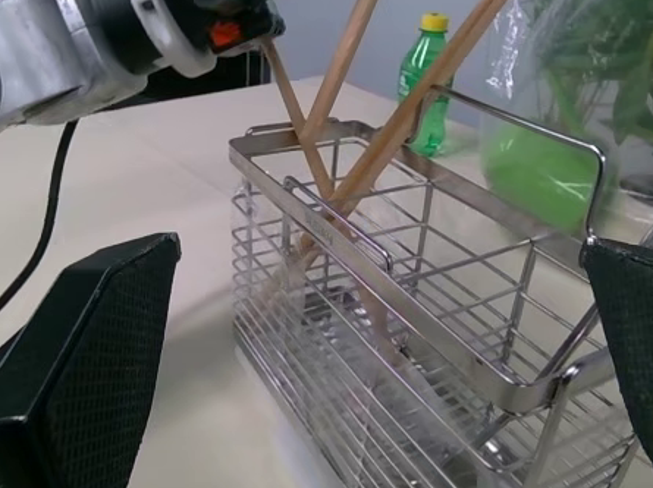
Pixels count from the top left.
Measured in 3D, the distance from point (35, 324) to point (138, 418) is 2.1 cm.
Measured in 3D, the distance from point (82, 38) to point (198, 352) is 21.0 cm.
Measured in 3D, the distance from point (75, 38) to point (248, 465) is 21.7 cm.
Relative to the camera, point (198, 352) sits at a depth of 36.7 cm.
In this image, the depth of point (248, 465) is roughly 29.7 cm.
